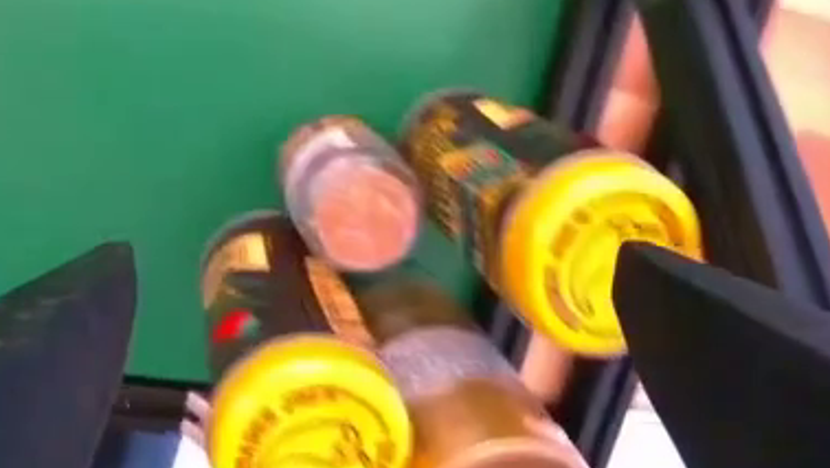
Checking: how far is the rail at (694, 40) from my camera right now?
7.9 inches
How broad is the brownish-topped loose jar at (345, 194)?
1.5 inches
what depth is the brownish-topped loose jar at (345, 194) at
8.6 inches
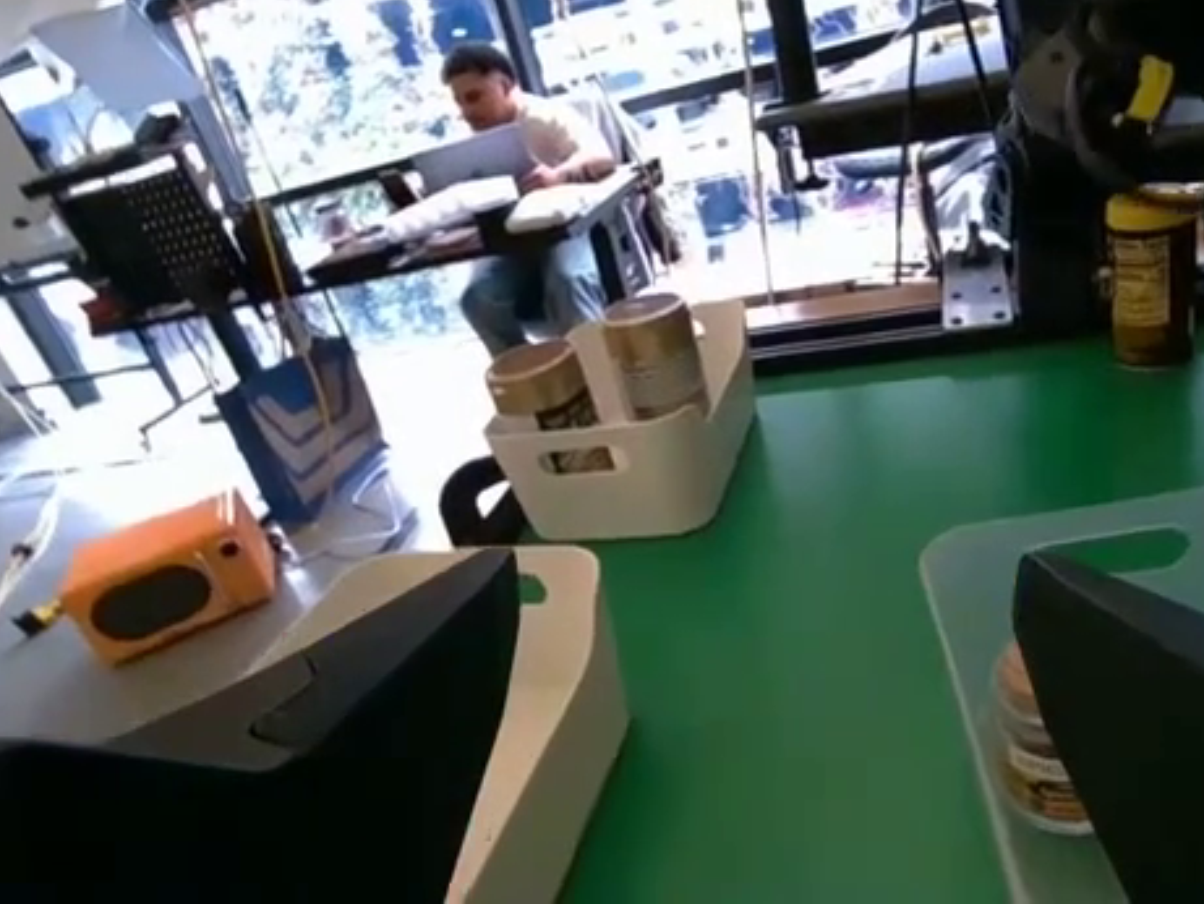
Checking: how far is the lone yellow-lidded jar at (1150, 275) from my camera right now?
20.6 inches
